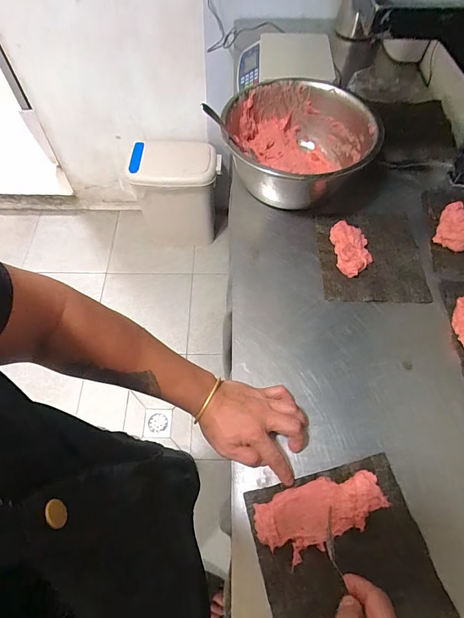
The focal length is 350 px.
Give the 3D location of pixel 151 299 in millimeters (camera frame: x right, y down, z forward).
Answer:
(-350, -42, 1512)

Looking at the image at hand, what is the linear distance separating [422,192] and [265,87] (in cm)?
39.0

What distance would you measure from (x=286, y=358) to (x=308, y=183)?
29.9 cm

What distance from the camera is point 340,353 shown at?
0.545 metres

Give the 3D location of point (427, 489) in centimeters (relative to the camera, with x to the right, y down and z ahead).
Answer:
(25.9, 23.9, 46.1)

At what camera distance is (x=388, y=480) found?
18.19 inches

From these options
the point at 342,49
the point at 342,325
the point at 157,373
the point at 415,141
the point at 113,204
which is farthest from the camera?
the point at 113,204

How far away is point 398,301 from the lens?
0.593 m

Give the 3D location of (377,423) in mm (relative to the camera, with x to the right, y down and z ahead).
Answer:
(206, 162, 492)

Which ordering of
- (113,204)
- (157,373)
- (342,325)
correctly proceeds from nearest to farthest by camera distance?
(157,373)
(342,325)
(113,204)

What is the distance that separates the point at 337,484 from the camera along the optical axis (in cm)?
44.7

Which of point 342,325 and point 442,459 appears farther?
point 342,325

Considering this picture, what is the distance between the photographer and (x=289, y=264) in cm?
63.6

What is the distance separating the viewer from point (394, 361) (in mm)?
535

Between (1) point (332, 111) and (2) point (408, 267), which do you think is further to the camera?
(1) point (332, 111)

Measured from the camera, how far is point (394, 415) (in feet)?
1.631

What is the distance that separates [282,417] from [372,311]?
0.254 metres

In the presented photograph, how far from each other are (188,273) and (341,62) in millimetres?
952

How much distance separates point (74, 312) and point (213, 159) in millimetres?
1181

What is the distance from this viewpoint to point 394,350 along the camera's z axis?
0.543m

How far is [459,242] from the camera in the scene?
2.067 feet

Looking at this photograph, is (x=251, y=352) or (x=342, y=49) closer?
(x=251, y=352)

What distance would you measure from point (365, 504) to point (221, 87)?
125.7 centimetres
